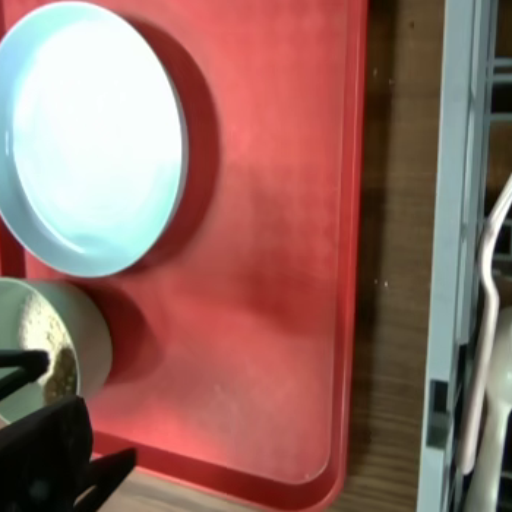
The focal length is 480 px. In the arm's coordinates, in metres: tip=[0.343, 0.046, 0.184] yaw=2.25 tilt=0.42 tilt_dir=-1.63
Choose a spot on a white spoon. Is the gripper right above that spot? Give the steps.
White spoon: pixel (511, 360)
Spot straight below the gripper: (422, 259)
Offset right in the image ≈ 0.048 m
Offset up in the image ≈ -0.040 m
Image right, in the arm's axes = (cos(yaw), sin(yaw)) = (cos(2.25), sin(2.25)) = (-0.628, 0.778)
Image up, in the arm's axes = (-sin(yaw), cos(yaw)) = (-0.778, -0.628)
Move = offset right · image right + offset up · image up = 0.048 · (-0.628, 0.778) + (-0.040) · (-0.778, -0.628) = (0.001, 0.062) m
Target = tip + move = (0.343, 0.046) + (0.001, 0.062) = (0.344, 0.108) m
Length of the move = √(0.001² + 0.062²) = 0.062 m
Lined up (within 0.02 m)? 0.062 ≥ 0.02, so no
